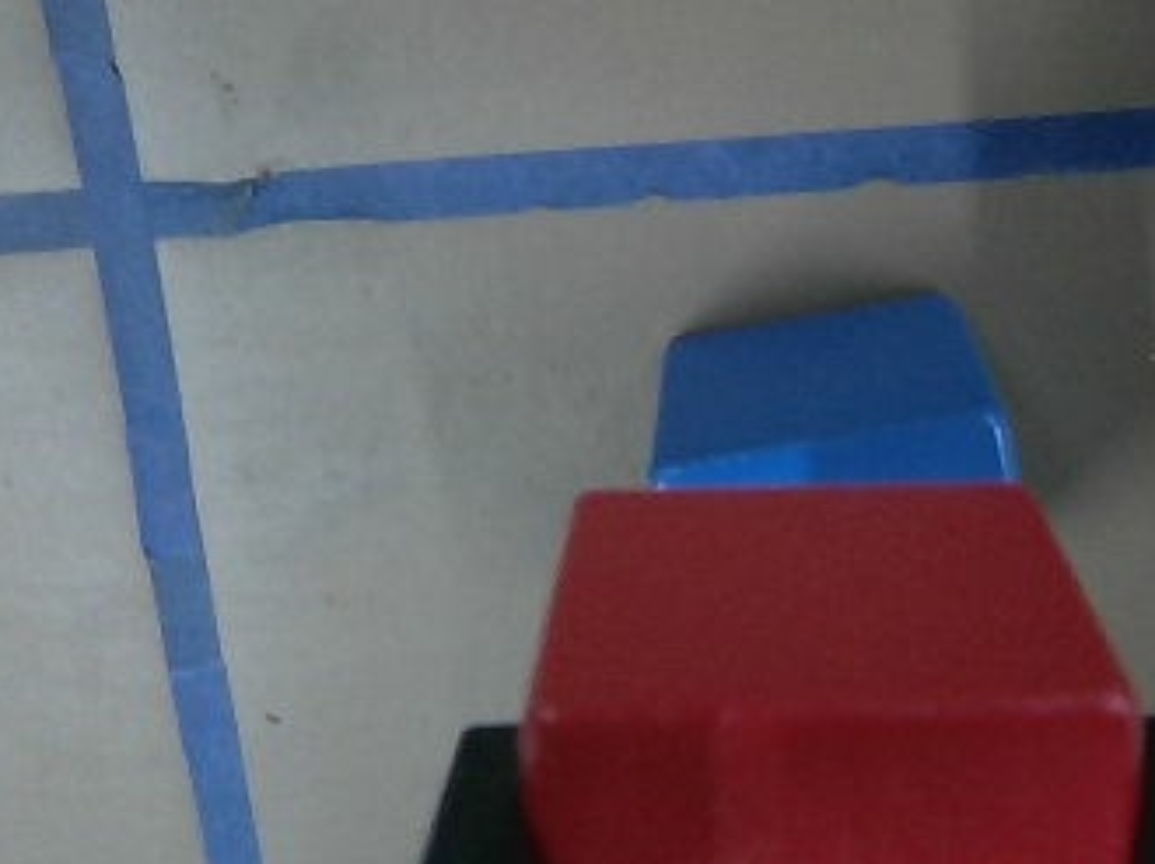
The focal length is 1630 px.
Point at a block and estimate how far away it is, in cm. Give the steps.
Position in the image: (838, 732)
Edge pixels: (526, 774), (1139, 774)
Apparent span = 1139 − 526 = 613 px
Real span ≈ 5.1 cm
Distance from the camera = focal length × real span / apparent span = 1630 × 5.1 / 613 = 13.6 cm
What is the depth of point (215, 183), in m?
0.26
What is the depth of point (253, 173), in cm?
26.2
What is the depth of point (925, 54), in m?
0.25
